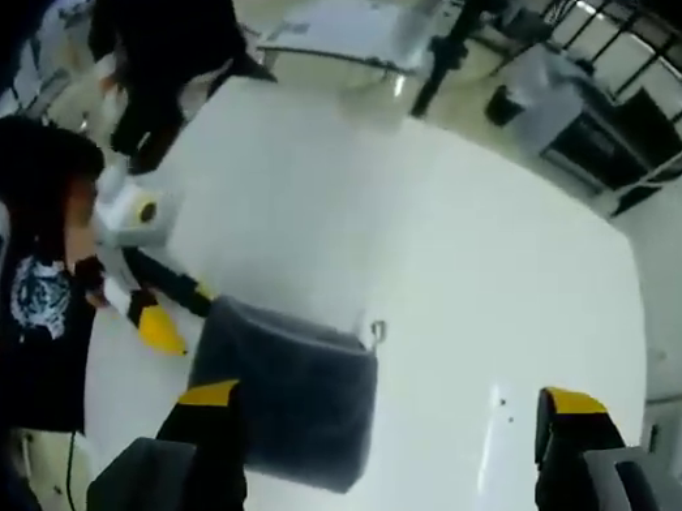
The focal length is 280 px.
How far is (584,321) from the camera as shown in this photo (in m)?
0.384

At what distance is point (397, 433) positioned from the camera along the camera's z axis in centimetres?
28.6

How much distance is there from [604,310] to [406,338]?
0.510 metres

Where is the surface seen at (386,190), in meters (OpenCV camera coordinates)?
(0.069, -0.100, 0.415)

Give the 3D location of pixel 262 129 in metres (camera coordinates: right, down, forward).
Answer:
(-0.140, -0.213, 0.428)

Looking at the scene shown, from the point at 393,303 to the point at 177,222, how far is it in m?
0.323

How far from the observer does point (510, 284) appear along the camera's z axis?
1.270 ft

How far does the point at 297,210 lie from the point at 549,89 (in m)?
2.127

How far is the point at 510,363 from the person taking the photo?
0.337 meters

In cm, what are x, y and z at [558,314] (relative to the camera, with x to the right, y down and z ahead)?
(39.0, 10.8, 38.0)

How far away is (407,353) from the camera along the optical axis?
327 mm

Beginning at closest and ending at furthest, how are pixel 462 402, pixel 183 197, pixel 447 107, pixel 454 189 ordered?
pixel 462 402 < pixel 183 197 < pixel 454 189 < pixel 447 107

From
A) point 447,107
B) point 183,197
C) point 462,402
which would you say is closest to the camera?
point 462,402

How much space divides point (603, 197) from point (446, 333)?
8.609ft

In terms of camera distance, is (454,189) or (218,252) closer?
(218,252)

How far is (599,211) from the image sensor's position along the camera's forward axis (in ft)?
5.421

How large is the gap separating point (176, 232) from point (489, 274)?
1.550 ft

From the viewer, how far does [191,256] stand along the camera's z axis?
33.4cm

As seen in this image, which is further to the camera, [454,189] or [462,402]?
[454,189]

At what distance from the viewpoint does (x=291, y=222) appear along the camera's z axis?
372 mm

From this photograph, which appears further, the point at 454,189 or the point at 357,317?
the point at 454,189

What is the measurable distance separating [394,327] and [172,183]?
39.4 cm

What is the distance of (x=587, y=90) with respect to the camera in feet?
3.605
